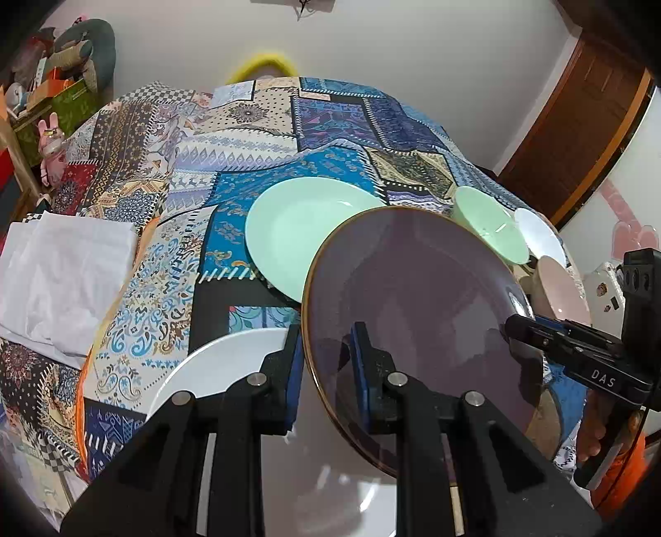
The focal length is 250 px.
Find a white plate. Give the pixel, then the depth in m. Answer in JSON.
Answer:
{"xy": [223, 368], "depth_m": 0.157}

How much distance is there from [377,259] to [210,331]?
0.459 feet

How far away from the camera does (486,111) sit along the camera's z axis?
141.9 cm

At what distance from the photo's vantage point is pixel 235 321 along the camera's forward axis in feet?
0.627

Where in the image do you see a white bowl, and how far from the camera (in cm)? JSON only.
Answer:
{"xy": [537, 236], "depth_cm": 37.7}

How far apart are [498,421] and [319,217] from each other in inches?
10.42

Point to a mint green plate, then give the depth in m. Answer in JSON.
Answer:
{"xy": [301, 236], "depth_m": 0.264}

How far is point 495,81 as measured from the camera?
1.176 metres

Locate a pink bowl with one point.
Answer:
(557, 289)

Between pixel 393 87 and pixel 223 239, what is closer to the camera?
pixel 223 239

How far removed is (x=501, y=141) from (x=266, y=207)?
94.15 inches

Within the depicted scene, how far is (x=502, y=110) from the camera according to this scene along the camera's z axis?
1403mm

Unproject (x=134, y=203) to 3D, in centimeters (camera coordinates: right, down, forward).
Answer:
(-40.1, -13.0, 39.2)

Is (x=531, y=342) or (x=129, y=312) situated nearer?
(x=531, y=342)

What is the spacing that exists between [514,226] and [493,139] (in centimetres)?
204.4

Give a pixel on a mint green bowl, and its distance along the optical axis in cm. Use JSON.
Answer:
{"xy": [491, 223], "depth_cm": 34.0}

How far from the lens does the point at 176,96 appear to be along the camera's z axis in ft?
1.696

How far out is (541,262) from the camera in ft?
0.876

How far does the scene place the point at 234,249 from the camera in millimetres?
236

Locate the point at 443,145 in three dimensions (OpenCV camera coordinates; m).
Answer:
(0.303, -0.326, 0.579)

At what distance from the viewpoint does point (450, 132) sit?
1581 millimetres
